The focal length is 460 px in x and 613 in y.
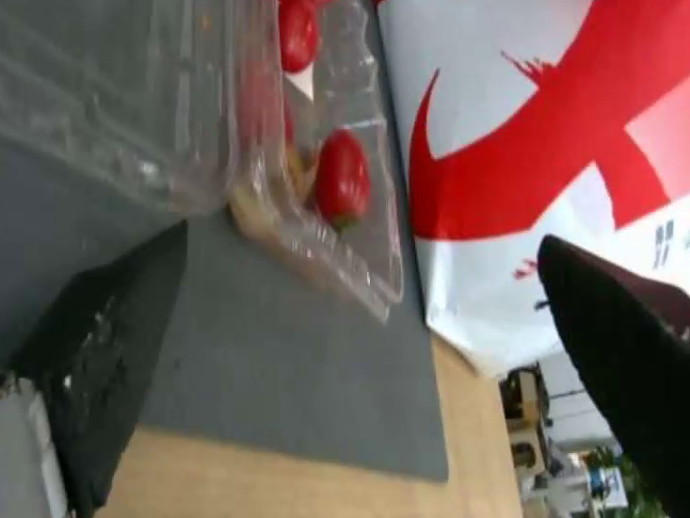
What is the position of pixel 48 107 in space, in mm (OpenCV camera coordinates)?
(-63, -24, 93)

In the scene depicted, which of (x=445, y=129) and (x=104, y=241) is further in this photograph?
(x=445, y=129)

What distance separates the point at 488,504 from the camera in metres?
0.372

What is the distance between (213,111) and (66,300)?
76mm

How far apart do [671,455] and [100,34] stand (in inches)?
5.52

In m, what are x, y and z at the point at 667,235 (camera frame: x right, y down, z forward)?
(0.201, -0.011, 0.291)

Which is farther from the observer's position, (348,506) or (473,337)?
(473,337)

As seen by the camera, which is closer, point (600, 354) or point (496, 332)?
point (600, 354)

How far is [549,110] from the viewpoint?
291 mm

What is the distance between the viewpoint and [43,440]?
0.216 ft

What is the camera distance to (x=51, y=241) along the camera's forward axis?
89mm

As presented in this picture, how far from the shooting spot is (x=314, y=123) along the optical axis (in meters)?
0.210

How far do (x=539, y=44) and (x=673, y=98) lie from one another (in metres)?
0.077

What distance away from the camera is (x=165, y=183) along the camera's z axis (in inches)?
4.71

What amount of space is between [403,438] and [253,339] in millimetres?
120

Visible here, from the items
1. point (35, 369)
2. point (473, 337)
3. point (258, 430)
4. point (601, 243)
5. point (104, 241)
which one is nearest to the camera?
point (35, 369)

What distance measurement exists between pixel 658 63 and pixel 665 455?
23.9 centimetres

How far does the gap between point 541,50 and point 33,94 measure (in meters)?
0.288

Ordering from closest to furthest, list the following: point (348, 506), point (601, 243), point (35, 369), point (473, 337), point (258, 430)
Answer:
point (35, 369) < point (258, 430) < point (348, 506) < point (601, 243) < point (473, 337)

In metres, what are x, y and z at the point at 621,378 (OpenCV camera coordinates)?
(0.057, 0.018, 0.097)

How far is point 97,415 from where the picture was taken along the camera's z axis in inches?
3.02

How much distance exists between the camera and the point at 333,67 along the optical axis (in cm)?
24.7

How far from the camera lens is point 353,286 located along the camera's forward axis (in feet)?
0.673
